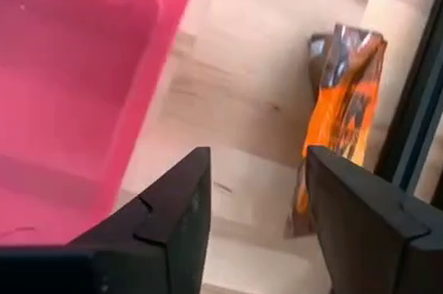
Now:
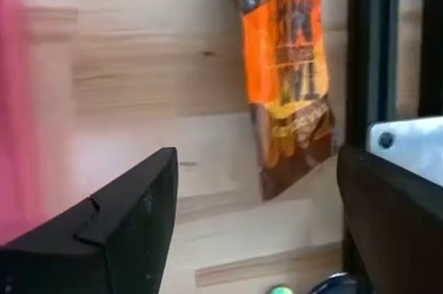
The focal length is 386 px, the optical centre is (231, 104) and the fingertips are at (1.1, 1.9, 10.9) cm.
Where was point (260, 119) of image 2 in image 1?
[303, 171]
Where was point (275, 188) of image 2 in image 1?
[293, 232]
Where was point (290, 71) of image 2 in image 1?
[335, 146]
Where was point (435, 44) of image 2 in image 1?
out of view
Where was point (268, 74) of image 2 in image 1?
[322, 140]
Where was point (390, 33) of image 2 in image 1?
[423, 145]
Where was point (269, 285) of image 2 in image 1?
out of view
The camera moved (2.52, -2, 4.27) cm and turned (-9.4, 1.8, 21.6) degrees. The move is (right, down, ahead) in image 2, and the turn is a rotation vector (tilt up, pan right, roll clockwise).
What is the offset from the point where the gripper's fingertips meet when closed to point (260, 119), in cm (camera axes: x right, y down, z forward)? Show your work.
Match in image 1: (303, 171)
Lens distortion: small
Without the rotation = (303, 171) rotated by (9.4, -1.8, -21.6) degrees = (298, 80)
Parallax in y = 80 − 119 = -39 px
Pixels from centre = 80 − 104 = -24 px
Depth = (focal length × move down − pixels from centre × move ahead) ÷ parallax = (386 × (-2) − (-24) × 4.27) ÷ (-39) = (-772 − (-102.48)) ÷ (-39) = -669.52 ÷ (-39) = 17.2 cm
Right of the camera = (x − centre x) × depth ÷ focal length = (260 − 231) × 17.2 ÷ 386 = 1.3 cm
Down from the camera = (y − centre y) × depth ÷ focal length = (119 − 104) × 17.2 ÷ 386 = 0.7 cm
From the fingertips = (right, down, depth) − fingertips = (1.3, 0.7, 17.2) − (1.1, 1.9, 10.9) = (0.2, -1.2, 6.3) cm
Between the fingers? no
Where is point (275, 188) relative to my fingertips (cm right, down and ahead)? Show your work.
Match in image 1: (293, 232)
Lens distortion: small
Without the rotation = (293, 232) rotated by (9.4, -1.8, -21.6) degrees = (308, 138)
Parallax in y = 138 − 188 = -50 px
Pixels from centre = 138 − 104 = 34 px
Depth = (focal length × move down − pixels from centre × move ahead) ÷ parallax = (386 × (-2) − 34 × 4.27) ÷ (-50) = (-772 − 145.18) ÷ (-50) = -917.18 ÷ (-50) = 18.3 cm
Right of the camera = (x − centre x) × depth ÷ focal length = (275 − 231) × 18.3 ÷ 386 = 2.1 cm
Down from the camera = (y − centre y) × depth ÷ focal length = (188 − 104) × 18.3 ÷ 386 = 4.0 cm
From the fingertips = (right, down, depth) − fingertips = (2.1, 4.0, 18.3) − (1.1, 1.9, 10.9) = (1.0, 2.1, 7.4) cm
Between the fingers? no
